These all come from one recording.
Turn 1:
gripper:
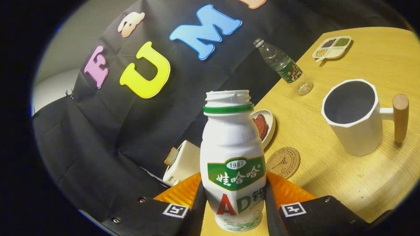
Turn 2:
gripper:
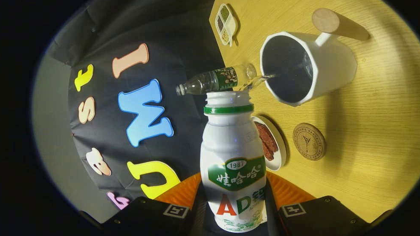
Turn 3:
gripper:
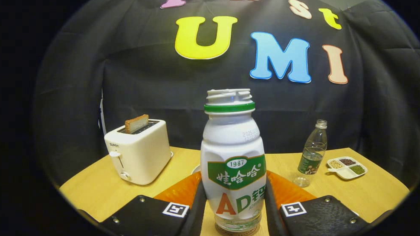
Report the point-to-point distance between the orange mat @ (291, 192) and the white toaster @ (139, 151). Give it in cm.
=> 32.5 centimetres
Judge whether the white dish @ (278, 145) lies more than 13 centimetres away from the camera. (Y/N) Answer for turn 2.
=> Y
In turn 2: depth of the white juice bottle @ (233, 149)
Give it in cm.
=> 9.0 centimetres
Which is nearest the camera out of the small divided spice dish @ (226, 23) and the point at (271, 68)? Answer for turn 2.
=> the point at (271, 68)
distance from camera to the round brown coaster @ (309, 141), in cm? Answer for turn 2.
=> 23.0 centimetres
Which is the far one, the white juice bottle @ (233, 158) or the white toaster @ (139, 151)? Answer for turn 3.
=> the white toaster
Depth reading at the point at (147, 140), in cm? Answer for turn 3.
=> 33.3 centimetres
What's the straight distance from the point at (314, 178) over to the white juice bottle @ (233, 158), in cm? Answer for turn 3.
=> 43.1 centimetres
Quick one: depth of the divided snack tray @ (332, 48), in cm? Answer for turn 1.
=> 29.7 centimetres
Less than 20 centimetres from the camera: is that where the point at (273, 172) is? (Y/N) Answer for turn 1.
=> N
